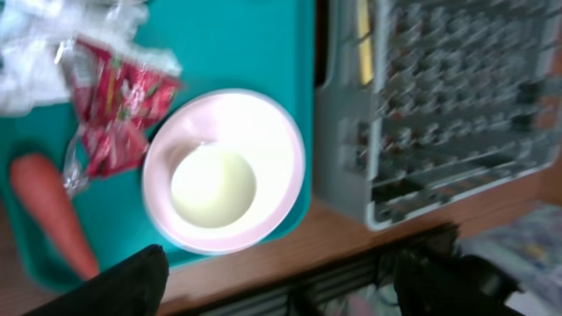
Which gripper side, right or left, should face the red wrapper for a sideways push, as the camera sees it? left
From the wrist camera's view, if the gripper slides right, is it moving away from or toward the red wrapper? away from
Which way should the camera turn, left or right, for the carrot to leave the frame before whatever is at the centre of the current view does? right
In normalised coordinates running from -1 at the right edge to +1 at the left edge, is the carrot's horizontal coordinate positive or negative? positive
